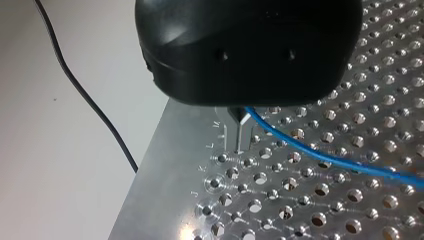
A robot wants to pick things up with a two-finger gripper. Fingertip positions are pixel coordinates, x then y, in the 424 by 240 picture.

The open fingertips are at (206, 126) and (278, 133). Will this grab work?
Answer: No

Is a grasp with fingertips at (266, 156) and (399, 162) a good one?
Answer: Yes

